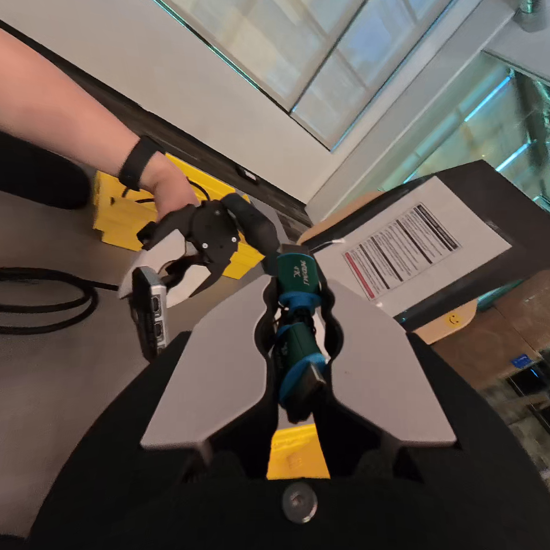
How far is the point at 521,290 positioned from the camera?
2.434 meters

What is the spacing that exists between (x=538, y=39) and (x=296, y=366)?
3898mm

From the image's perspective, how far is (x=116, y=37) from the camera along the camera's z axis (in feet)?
7.967

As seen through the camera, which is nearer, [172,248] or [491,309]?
[172,248]

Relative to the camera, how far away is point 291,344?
10.1 centimetres

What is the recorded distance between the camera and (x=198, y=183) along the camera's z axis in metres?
0.695

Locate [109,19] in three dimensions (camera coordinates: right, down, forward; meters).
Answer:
(-1.135, -1.778, 2.347)

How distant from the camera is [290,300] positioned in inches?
4.89

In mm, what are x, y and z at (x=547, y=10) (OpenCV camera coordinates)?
(2241, -2152, 2358)

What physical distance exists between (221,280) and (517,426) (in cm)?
507.6

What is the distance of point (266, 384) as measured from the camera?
75mm

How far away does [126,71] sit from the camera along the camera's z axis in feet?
8.459

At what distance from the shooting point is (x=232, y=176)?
3.162 metres

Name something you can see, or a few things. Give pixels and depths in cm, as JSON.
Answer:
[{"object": "switch", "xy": [152, 314], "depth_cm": 27.3}, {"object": "grey table", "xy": [28, 382], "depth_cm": 32.6}, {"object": "black signboard", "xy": [427, 246], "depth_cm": 50.4}, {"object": "green HDMI plug", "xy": [296, 272], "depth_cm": 13.3}]

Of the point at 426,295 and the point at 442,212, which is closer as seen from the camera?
the point at 426,295

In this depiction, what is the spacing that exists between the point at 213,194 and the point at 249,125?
107.76 inches

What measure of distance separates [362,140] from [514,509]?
4.021 m

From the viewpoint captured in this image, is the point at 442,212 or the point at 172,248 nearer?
the point at 172,248
